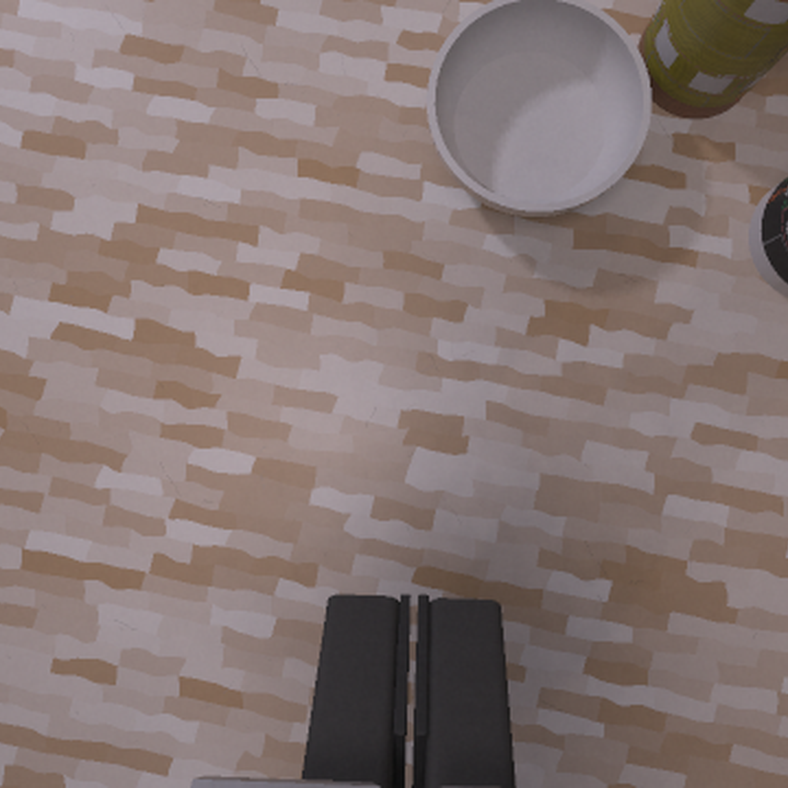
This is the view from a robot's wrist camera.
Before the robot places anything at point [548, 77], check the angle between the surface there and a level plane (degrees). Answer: 0 degrees.
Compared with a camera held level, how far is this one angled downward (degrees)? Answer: 87 degrees.
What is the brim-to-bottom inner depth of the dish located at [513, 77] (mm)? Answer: 30 mm.
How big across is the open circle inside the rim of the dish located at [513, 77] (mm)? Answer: 95 mm.
